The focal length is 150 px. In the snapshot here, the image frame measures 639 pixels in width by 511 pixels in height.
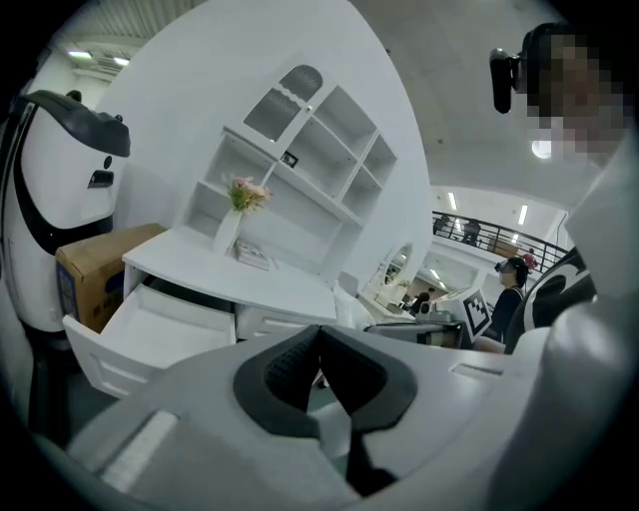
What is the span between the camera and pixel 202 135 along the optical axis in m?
0.56

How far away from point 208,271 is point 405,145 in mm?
2063

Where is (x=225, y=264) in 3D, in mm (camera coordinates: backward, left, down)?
(-558, 389, 45)

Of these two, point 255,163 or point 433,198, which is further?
point 433,198

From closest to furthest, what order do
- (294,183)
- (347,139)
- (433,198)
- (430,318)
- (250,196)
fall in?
1. (430,318)
2. (250,196)
3. (294,183)
4. (347,139)
5. (433,198)

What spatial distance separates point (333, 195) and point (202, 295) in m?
0.90

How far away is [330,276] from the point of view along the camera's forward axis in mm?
1150

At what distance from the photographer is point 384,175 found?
106.4 cm

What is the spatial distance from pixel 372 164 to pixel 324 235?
0.78 metres

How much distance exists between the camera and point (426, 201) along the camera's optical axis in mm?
1854

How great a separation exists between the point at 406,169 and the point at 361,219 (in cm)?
103.7

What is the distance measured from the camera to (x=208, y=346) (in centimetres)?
38.3

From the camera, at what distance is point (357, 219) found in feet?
3.31

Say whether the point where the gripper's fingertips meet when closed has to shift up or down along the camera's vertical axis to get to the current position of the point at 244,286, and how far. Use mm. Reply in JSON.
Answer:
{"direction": "down", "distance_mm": 64}

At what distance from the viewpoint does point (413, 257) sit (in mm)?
2099

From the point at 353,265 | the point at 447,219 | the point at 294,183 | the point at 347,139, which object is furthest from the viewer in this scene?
the point at 447,219

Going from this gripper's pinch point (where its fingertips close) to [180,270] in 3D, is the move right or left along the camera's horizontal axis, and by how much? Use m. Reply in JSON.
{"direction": "left", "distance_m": 0.416}

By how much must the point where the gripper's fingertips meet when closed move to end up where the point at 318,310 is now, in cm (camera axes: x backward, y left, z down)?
(-53.0, 1.6, 19.8)

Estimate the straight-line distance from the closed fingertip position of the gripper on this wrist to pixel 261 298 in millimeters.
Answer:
445

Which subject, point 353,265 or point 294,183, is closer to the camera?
point 294,183

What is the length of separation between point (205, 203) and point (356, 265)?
1.38 meters

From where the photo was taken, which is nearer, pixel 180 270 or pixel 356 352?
pixel 356 352

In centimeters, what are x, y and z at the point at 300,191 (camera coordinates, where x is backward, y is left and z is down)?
(-101.5, 14.1, -44.8)

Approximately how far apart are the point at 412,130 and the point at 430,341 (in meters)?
2.21

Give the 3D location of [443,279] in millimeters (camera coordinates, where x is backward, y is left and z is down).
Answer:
(-4577, -4551, 953)

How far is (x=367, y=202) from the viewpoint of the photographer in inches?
43.57

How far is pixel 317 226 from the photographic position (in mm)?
1169
